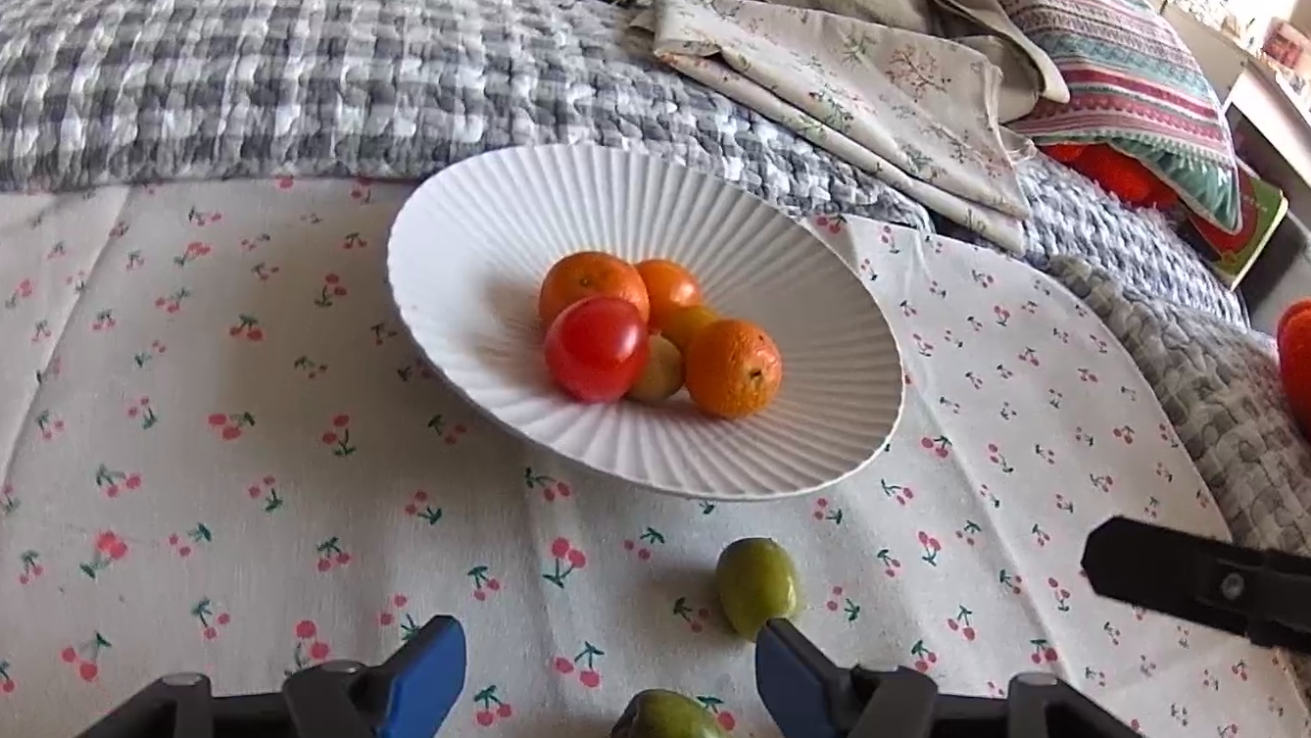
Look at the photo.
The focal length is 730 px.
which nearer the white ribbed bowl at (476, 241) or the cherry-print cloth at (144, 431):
cherry-print cloth
